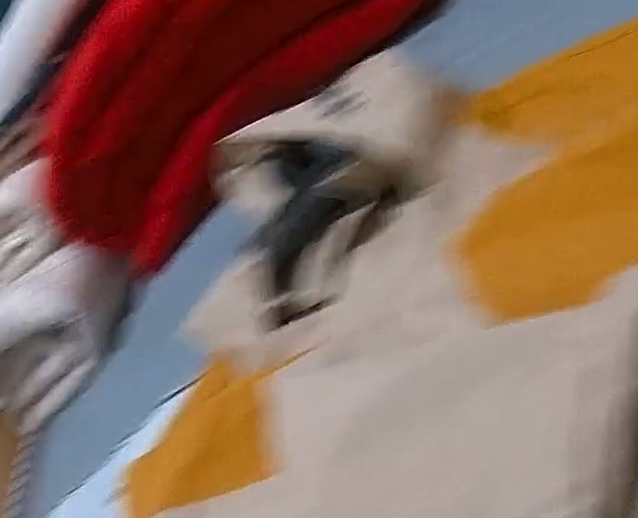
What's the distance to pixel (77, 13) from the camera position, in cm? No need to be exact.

64 centimetres

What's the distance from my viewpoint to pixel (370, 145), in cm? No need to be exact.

31 centimetres

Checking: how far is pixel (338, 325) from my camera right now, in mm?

328 millimetres

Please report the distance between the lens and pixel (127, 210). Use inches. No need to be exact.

28 inches

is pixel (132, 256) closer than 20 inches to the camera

no

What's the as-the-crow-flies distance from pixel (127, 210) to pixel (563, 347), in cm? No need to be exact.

64 centimetres

